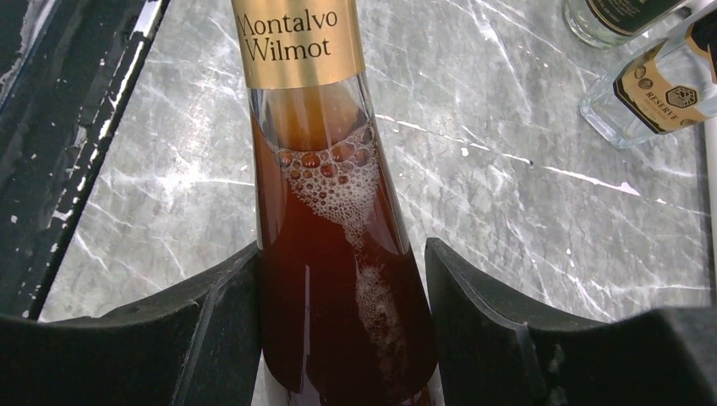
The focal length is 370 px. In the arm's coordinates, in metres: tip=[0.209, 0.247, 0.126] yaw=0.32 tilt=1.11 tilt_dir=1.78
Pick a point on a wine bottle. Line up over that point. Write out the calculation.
Wine bottle: at (653, 97)
Spot straight below the gripper: (351, 247)
Offset right in the image ≈ 0.245 m
Offset up in the image ≈ 0.127 m
Image right, in the arm's axes = (cos(yaw), sin(yaw)) = (cos(0.32), sin(0.32)) = (0.949, 0.315)
Image up, in the arm's axes = (-sin(yaw), cos(yaw)) = (-0.315, 0.949)
Move = offset right · image right + offset up · image up = 0.245 · (0.949, 0.315) + 0.127 · (-0.315, 0.949) = (0.193, 0.198) m
New position = tip + move = (0.209, 0.247) + (0.193, 0.198) = (0.402, 0.445) m
Length of the move = √(0.193² + 0.198²) = 0.277 m
Lined up to begin with (within 0.02 m)? 0.277 ≥ 0.02, so no
